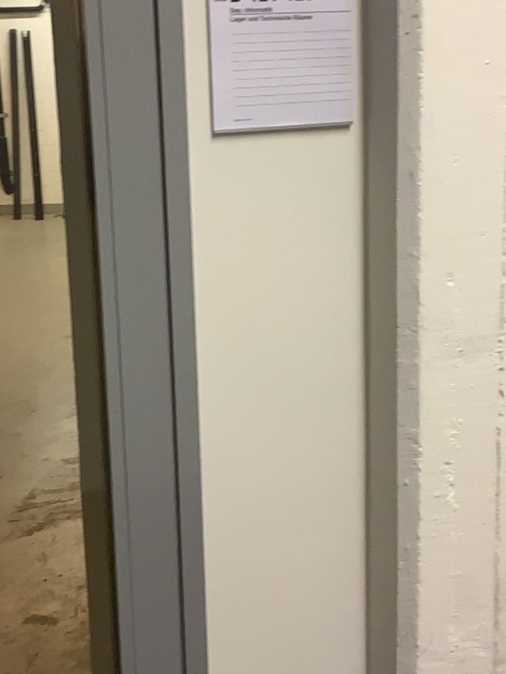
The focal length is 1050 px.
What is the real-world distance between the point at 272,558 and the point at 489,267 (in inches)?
21.8

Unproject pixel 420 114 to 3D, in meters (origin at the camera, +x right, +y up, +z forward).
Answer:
(0.23, 0.30, 1.40)

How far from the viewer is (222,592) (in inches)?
64.2

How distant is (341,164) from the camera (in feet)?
4.93

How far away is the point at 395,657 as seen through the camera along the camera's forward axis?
5.47ft

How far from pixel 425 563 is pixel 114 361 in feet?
1.83

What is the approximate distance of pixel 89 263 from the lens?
1.91 meters

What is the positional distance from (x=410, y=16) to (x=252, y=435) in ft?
2.11

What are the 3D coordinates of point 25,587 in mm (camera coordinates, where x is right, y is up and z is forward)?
(-800, -879, 3790)

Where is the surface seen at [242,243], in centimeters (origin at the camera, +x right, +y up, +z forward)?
(-1, 13, 148)

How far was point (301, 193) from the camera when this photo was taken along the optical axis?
1.49 m

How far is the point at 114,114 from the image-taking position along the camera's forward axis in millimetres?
1376

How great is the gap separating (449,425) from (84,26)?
0.79 meters

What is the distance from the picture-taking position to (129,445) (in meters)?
1.50

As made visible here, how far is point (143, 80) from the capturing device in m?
1.35

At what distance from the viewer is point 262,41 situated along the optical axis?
141 centimetres
